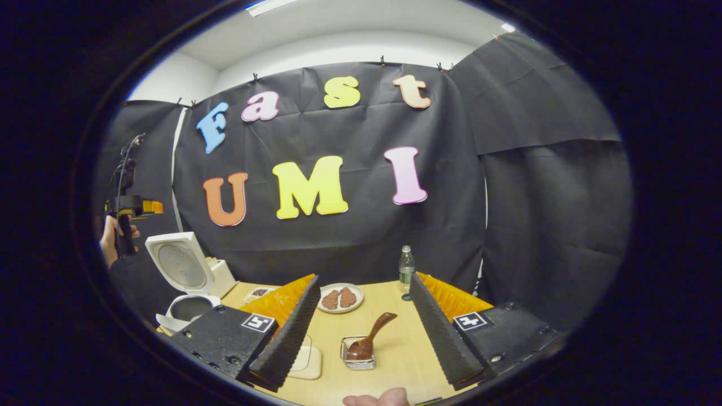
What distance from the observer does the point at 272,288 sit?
0.70 meters

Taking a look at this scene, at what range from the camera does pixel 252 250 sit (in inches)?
31.80

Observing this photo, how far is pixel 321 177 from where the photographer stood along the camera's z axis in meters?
0.86

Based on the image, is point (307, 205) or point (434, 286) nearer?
point (434, 286)

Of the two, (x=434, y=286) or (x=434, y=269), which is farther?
(x=434, y=269)

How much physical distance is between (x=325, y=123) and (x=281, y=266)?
0.88 m

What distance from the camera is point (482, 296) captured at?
833 millimetres

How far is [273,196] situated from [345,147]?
45.8 cm

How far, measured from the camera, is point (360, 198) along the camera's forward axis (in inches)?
34.15

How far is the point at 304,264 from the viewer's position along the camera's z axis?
836mm

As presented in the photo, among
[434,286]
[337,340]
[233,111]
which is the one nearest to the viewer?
[434,286]

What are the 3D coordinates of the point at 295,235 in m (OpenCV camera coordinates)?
(-0.328, 0.161, 0.839)

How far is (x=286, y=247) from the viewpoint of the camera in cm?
83.1

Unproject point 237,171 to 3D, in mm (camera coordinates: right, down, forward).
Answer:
(-674, -215, 795)

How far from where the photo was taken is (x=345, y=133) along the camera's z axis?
880 mm

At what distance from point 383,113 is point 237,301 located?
1313mm

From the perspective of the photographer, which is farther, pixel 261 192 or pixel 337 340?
pixel 261 192

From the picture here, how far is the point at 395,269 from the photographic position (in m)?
0.87

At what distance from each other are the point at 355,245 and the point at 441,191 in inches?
21.09

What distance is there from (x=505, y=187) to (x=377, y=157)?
0.71 meters

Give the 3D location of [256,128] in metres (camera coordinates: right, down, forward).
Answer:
(-0.595, -0.496, 0.805)

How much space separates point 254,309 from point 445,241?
3.112ft

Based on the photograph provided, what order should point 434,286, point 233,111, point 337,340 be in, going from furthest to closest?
point 233,111 → point 337,340 → point 434,286
